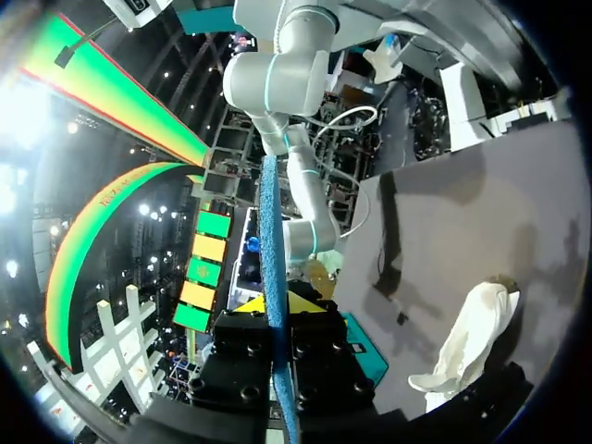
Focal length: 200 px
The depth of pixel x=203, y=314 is 6.15 meters.
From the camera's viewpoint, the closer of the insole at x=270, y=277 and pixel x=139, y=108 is the insole at x=270, y=277.
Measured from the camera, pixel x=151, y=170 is 4.19 meters away.
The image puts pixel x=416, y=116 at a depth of 1.30 meters.
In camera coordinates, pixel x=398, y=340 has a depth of 0.41 meters.
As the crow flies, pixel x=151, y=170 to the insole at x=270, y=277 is 5.69 meters.
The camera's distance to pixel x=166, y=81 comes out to 3.74 meters.
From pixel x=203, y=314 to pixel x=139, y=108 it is 6.78 meters.
